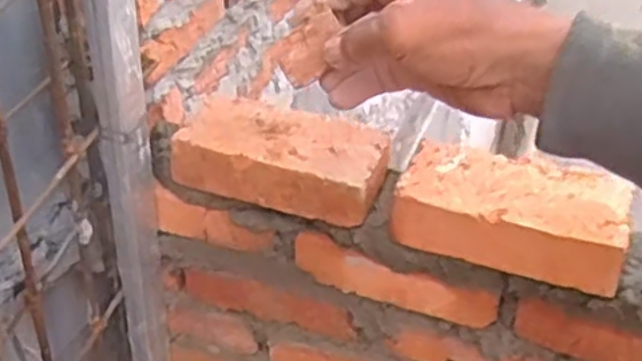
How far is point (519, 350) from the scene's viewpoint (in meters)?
0.601

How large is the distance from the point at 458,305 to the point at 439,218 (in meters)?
0.080

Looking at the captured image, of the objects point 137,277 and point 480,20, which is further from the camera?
point 137,277

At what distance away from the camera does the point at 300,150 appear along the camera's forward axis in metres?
0.594

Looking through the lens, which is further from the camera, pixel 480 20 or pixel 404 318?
pixel 404 318

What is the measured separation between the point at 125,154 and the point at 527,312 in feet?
1.012

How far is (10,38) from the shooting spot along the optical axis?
2.034ft

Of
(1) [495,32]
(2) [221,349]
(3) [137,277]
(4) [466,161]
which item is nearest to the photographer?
(1) [495,32]

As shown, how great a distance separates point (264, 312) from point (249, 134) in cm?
15.8

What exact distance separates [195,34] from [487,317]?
35.5cm

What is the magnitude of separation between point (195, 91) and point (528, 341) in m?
0.366

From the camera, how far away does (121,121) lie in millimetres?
561

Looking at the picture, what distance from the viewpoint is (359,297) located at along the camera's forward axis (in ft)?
2.032

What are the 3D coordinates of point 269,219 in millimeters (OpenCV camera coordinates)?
(-40, 30, 617)

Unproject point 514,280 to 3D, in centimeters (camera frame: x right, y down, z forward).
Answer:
(13.2, 6.8, 56.3)

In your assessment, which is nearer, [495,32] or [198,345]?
[495,32]

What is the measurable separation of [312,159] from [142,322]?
22.5 cm

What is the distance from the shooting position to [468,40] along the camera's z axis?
392mm

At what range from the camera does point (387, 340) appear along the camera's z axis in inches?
25.13

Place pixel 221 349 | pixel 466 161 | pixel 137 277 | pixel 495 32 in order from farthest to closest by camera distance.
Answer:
pixel 221 349
pixel 137 277
pixel 466 161
pixel 495 32

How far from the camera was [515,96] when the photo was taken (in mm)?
414

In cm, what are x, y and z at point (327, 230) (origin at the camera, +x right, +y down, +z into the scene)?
(0.4, 3.7, 59.7)

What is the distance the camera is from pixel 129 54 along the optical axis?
21.40 inches
